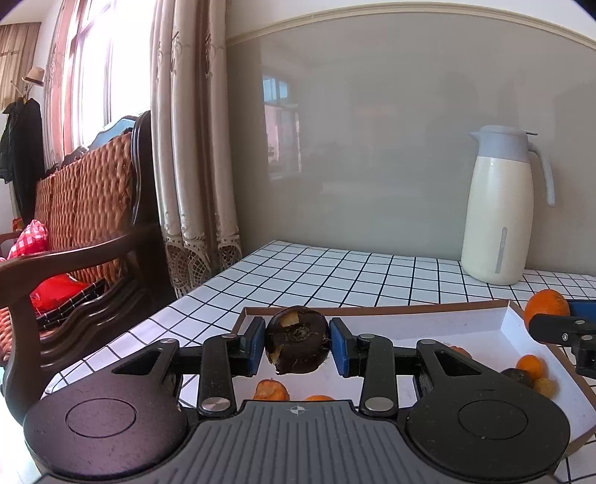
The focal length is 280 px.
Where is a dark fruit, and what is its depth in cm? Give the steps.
Location: (297, 335)
Opposite edges: (295, 306), (298, 373)
Size in pixels = sqrt((298 - 295)^2 + (373 - 306)^2) = 67 px
Real size: about 3.5 cm
Depth = focal length * real size / size in pixels = 280 * 3.5 / 67 = 14.6 cm
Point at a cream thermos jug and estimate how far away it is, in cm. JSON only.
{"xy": [497, 232], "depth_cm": 37.0}
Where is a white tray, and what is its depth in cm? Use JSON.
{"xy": [491, 330], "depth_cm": 28.2}
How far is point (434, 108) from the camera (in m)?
0.449
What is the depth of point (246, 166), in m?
0.679
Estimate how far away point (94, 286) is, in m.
0.661
